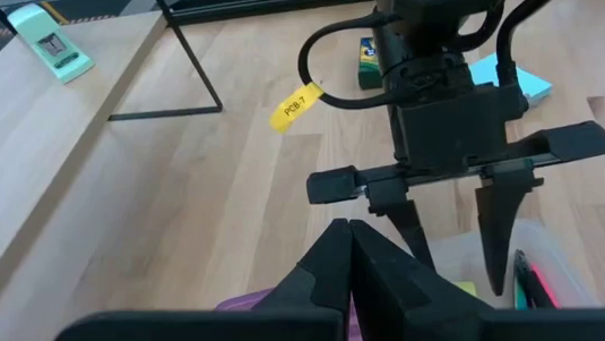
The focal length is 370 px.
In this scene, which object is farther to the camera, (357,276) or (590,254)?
(590,254)

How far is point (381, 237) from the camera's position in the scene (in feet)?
0.299

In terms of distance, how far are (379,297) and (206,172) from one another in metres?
0.384

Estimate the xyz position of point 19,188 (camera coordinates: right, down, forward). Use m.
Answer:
(-0.198, 0.013, 0.263)

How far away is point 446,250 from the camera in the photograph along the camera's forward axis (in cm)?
30.8

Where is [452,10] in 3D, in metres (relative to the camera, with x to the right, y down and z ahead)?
(0.066, -0.070, 0.158)

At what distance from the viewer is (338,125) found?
0.430 m

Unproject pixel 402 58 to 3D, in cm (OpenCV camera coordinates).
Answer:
(5.9, -6.6, 21.5)

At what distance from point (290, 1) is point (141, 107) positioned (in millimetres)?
290

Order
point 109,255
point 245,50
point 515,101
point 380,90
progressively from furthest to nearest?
point 245,50, point 380,90, point 109,255, point 515,101

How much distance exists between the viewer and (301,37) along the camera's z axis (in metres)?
0.562

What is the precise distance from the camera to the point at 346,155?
399mm

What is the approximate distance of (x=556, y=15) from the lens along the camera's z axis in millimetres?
459

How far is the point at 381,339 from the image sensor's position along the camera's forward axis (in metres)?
0.072

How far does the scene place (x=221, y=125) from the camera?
0.479 meters

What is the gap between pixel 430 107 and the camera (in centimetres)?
18.6

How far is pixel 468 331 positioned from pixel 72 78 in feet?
1.281

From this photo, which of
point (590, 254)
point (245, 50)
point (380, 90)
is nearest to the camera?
point (590, 254)

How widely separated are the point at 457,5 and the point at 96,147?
0.500 m

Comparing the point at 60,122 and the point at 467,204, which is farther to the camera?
the point at 467,204

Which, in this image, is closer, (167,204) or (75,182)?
(167,204)

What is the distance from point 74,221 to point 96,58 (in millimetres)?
198

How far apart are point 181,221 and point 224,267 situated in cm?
8.2
